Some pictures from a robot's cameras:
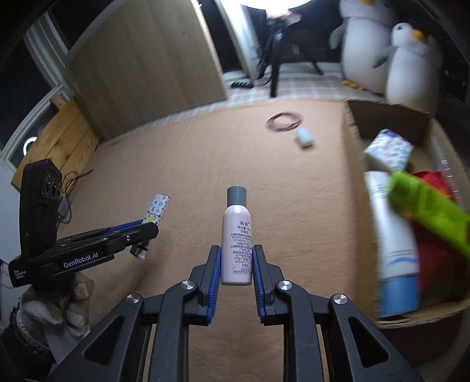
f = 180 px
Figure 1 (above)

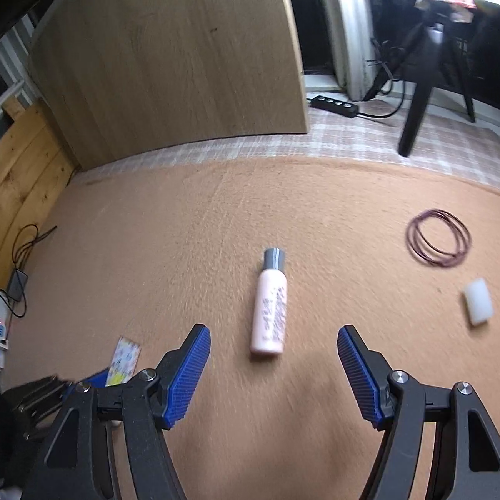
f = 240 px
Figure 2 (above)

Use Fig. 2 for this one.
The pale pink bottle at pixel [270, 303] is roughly 2 centimetres across.
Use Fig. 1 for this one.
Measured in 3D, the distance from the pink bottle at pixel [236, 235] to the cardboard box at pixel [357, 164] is 14 centimetres.
